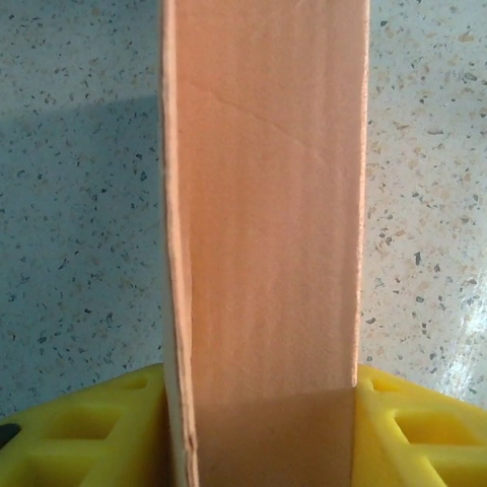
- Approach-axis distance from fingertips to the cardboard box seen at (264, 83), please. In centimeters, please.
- about 0.8 cm
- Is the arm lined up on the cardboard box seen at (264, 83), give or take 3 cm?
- no
